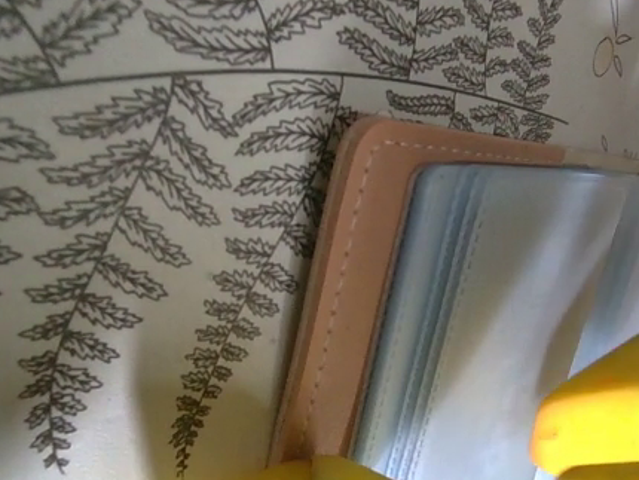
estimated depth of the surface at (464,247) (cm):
9.4
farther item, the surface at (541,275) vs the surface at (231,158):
surface at (541,275)
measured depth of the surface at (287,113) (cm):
7.2
